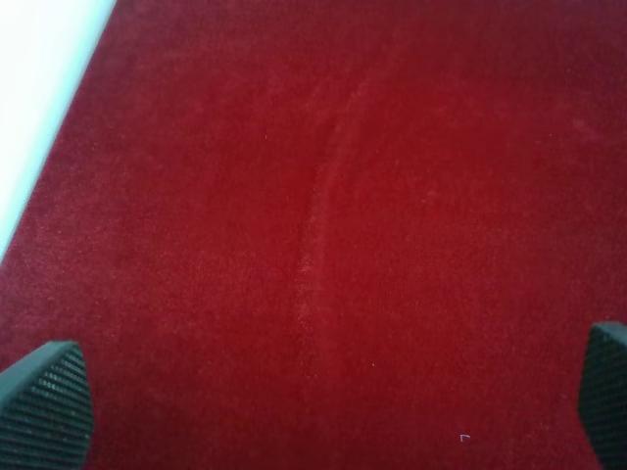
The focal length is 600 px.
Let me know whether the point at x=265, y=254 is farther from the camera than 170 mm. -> Yes.
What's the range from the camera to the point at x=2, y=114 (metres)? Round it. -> 0.44 m.
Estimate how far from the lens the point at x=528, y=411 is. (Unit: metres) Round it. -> 0.35 m.
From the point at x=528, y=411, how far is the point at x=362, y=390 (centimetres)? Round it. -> 10 cm.
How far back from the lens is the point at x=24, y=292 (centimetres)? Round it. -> 41 cm.
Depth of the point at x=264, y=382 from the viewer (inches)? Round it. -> 14 in.
